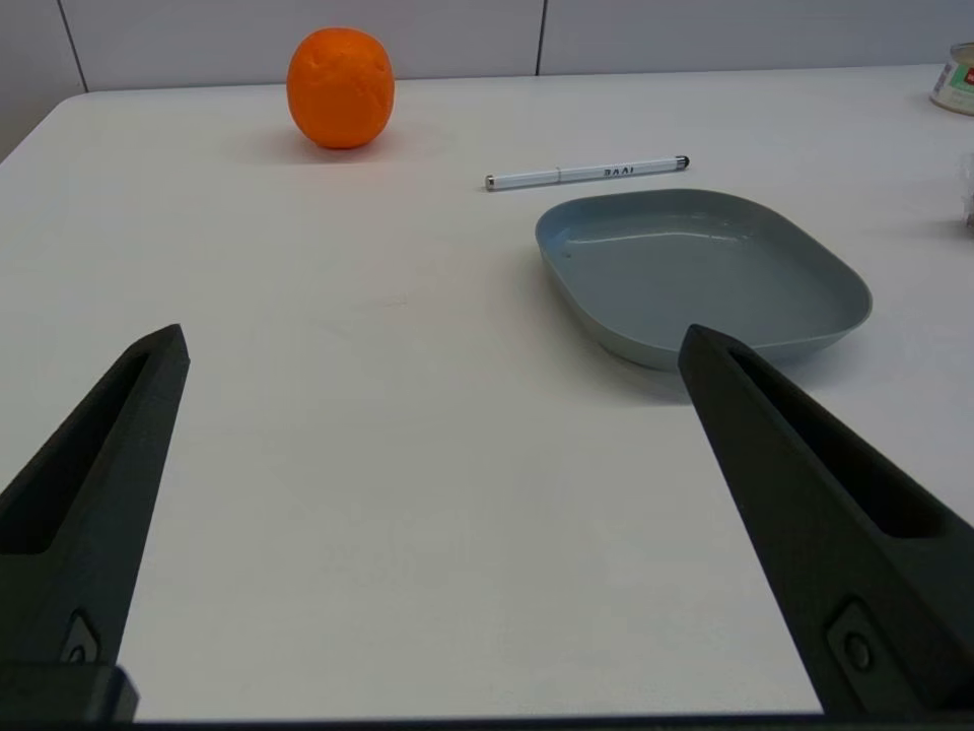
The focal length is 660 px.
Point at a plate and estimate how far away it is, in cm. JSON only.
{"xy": [670, 260], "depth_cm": 33.6}
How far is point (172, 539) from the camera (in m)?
0.224
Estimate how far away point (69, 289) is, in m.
0.341
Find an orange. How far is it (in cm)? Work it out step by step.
Position in the image: (340, 69)
Edges: (286, 87), (394, 87)
Size in the image = 394 − 286 = 108 px
Actual size ≈ 7.1 cm
Depth = focal length × actual size ÷ size in the image = 660 × 7.1 ÷ 108 = 43.4 cm
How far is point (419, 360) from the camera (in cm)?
29.0
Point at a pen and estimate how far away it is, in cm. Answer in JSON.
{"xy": [552, 176], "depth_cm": 41.5}
